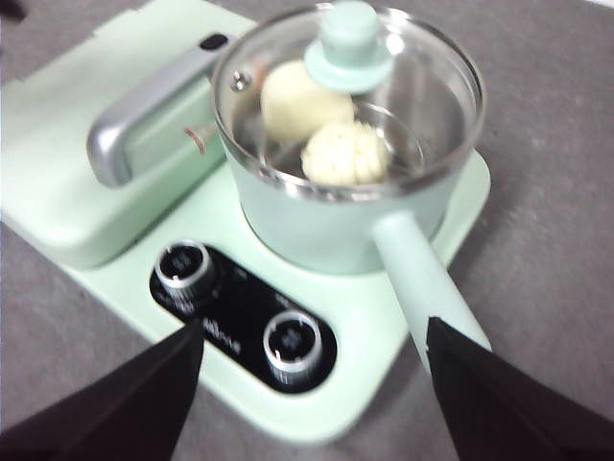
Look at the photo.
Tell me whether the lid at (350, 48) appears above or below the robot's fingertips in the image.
above
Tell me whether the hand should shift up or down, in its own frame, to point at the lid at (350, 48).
up
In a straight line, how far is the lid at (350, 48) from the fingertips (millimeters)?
157
